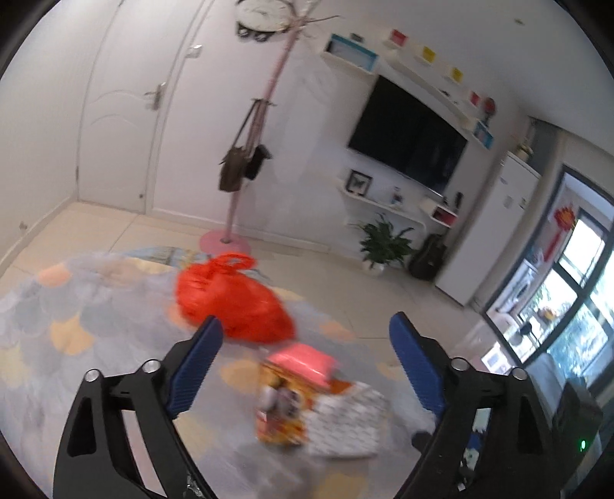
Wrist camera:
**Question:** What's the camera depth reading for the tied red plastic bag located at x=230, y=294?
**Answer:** The depth of the tied red plastic bag located at x=230, y=294 is 210 mm.

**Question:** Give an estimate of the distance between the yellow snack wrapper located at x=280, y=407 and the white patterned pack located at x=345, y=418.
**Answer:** The yellow snack wrapper located at x=280, y=407 and the white patterned pack located at x=345, y=418 sit about 62 mm from each other.

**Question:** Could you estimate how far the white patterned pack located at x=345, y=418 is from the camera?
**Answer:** The distance between the lens and the white patterned pack located at x=345, y=418 is 180 mm.

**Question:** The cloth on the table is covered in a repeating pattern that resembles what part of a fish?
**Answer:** Scales

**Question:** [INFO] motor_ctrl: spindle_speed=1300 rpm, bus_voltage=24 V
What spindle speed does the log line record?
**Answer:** The log line records a spindle speed of 1300 rpm.

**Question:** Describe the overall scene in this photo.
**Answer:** A gripper reaches over a table holding a bright crumpled bag and a few small packs. Behind it is a pale-walled room with a closed door, a coat stand with bags hanging on it, a wall-mounted television and small shelves. A potted plant and a tall white cabinet or fridge stand farther back, near a bright glazed area on the right.

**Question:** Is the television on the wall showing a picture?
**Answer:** No, its screen is dark.

